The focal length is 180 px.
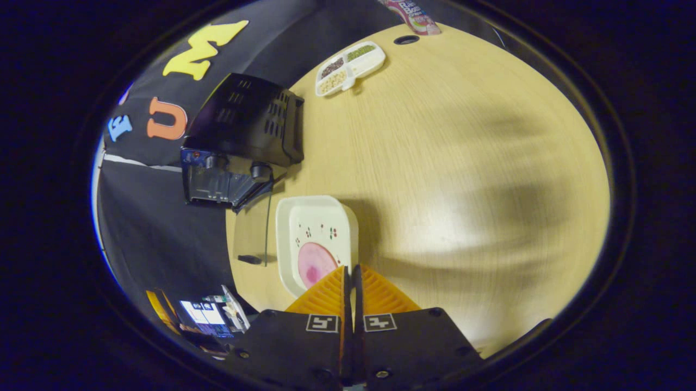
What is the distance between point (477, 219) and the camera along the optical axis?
11.4cm

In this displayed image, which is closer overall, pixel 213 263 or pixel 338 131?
pixel 338 131

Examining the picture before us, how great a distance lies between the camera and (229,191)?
434 millimetres

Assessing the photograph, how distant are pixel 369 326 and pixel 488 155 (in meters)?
0.161

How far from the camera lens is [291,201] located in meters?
0.220

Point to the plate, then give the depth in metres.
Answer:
(315, 239), 0.197 metres

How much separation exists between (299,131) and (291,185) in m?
0.122

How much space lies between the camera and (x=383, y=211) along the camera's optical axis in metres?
0.175

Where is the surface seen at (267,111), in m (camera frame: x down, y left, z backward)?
(-0.171, 0.142, -0.242)

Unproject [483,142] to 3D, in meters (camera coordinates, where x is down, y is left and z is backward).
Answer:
(-0.057, -0.118, -0.113)

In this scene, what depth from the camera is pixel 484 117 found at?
0.109m

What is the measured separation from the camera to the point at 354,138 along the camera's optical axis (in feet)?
0.698

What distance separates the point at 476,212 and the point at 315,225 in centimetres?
16.7

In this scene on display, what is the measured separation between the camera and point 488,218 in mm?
107

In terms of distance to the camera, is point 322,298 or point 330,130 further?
point 330,130

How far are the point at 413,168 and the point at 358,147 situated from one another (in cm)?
8.0

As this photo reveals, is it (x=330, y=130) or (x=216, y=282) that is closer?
(x=330, y=130)

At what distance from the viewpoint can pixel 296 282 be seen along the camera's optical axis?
0.219 m
